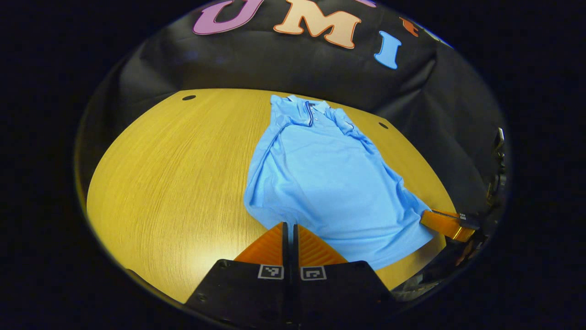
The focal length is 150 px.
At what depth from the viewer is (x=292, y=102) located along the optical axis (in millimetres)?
445

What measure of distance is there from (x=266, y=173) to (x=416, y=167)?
0.463 metres

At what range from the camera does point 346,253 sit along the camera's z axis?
0.147 metres

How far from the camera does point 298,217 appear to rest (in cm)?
17.7

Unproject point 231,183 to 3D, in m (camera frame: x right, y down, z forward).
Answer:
(-0.086, 0.026, 0.193)

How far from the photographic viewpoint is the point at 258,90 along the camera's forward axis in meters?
0.517

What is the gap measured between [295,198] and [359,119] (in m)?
0.481

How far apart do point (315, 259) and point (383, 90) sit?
828mm

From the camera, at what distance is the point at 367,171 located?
0.272m

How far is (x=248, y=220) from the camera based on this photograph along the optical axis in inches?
6.35

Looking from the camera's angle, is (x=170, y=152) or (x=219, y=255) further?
(x=170, y=152)

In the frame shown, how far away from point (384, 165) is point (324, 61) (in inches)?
19.88

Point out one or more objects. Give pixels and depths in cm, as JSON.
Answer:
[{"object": "yellow wood-grain worktop", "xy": [174, 183], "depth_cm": 16.3}, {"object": "light blue short-sleeved polo shirt", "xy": [329, 183], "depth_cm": 22.9}]

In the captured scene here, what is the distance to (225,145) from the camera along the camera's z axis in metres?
0.244

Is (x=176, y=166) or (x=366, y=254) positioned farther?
(x=176, y=166)

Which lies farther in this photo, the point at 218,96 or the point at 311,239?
the point at 218,96

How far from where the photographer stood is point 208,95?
41.5 centimetres

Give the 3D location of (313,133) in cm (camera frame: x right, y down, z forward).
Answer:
(4.7, -8.7, 32.7)
